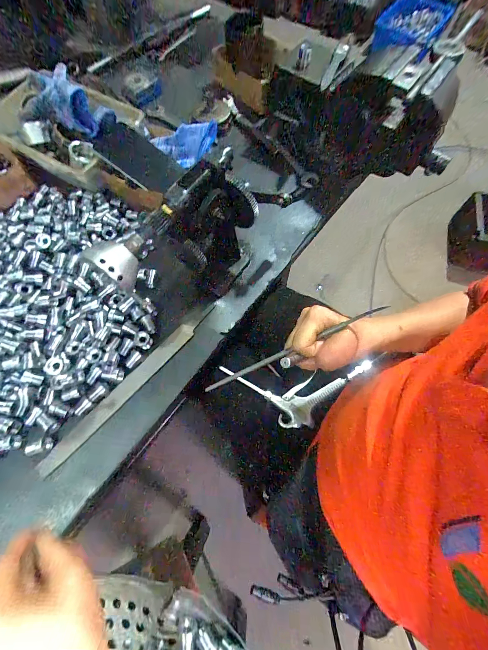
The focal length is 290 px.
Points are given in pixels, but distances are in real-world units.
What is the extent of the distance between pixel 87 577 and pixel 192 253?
378 millimetres

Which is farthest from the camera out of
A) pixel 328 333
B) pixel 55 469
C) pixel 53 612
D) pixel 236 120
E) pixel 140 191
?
pixel 236 120

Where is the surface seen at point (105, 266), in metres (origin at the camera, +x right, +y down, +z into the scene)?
(-0.121, -0.051, 0.248)

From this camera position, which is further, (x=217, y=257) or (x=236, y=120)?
(x=236, y=120)

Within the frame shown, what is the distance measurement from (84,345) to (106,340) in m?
0.03

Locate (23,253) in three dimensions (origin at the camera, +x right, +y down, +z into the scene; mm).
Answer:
(-334, -108, 431)

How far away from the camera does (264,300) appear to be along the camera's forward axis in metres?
0.45

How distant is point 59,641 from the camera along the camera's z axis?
7.40 inches

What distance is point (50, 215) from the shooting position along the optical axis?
470mm

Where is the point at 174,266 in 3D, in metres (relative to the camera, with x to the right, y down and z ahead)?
(-0.107, -0.090, 0.441)

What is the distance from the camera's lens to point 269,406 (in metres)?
0.45

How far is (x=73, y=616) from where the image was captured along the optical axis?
0.20 metres

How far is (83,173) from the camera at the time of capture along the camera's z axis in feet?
1.58

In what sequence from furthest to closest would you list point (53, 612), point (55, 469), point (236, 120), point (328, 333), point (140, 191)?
point (236, 120), point (140, 191), point (55, 469), point (328, 333), point (53, 612)

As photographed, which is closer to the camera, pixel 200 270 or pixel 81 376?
pixel 81 376

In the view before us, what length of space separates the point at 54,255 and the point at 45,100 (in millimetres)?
286

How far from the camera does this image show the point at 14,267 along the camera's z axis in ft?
1.41

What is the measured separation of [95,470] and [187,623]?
0.648 feet

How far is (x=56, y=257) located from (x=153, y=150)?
248 millimetres

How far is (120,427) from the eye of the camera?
1.252 ft

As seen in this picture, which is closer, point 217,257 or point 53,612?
point 53,612

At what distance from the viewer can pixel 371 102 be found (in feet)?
1.35

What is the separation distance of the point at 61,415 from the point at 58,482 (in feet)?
0.25
